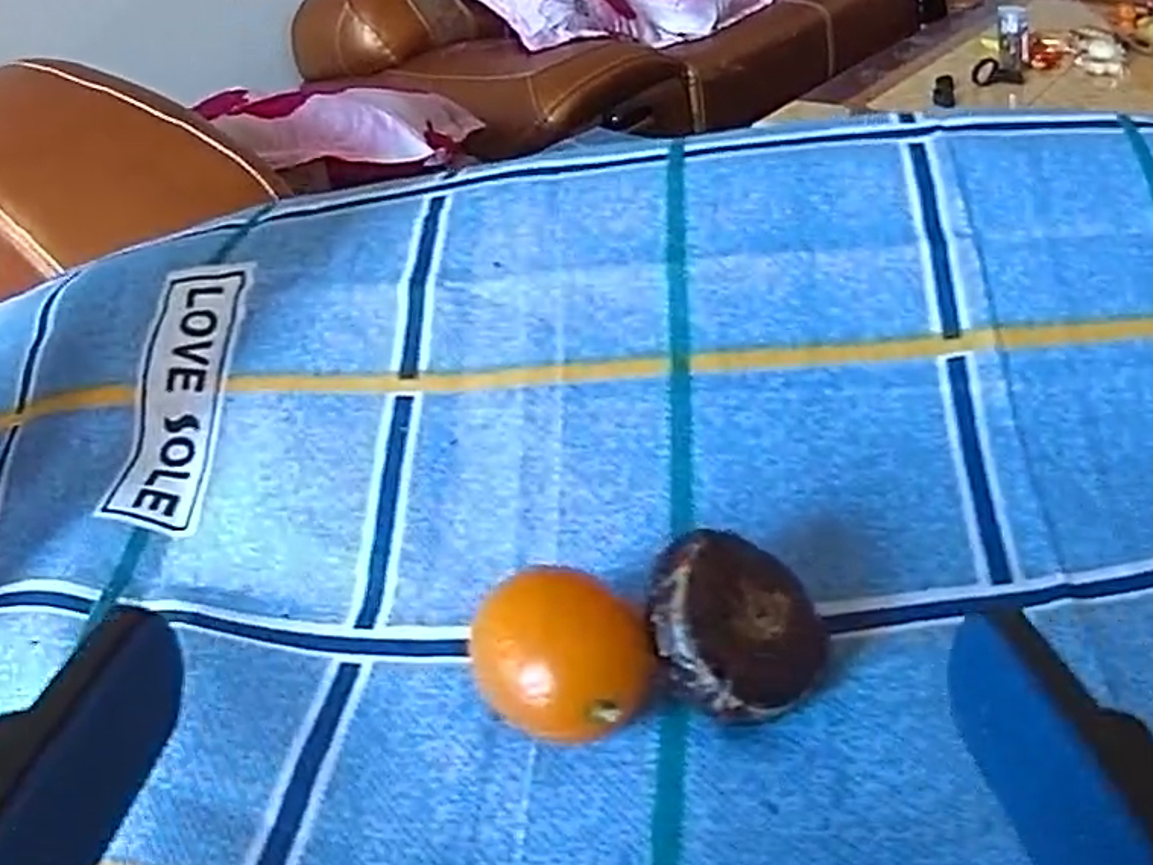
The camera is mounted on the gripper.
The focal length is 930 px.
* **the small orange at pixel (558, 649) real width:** 3.8 cm
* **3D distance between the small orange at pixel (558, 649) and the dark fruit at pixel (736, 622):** 3.5 cm
